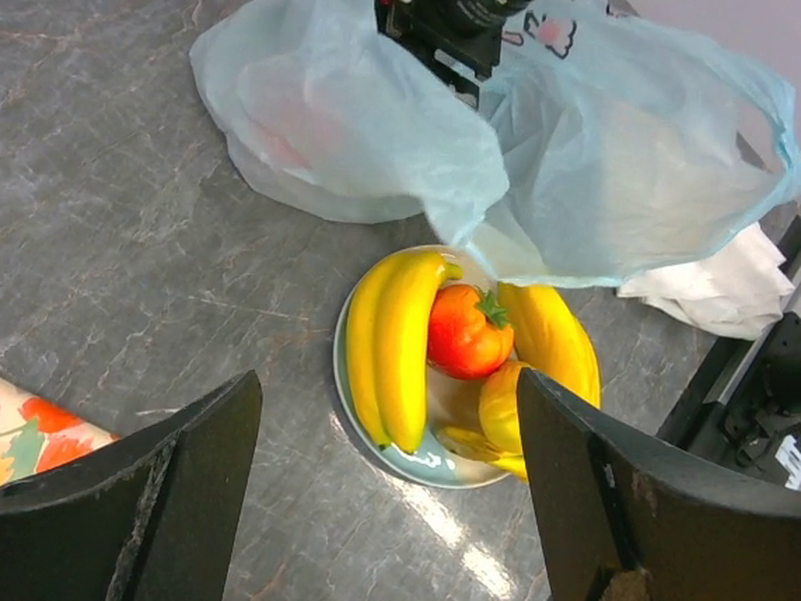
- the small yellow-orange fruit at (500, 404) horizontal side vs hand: Right
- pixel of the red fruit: (468, 331)
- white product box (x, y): No white product box visible
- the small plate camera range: 431 millimeters
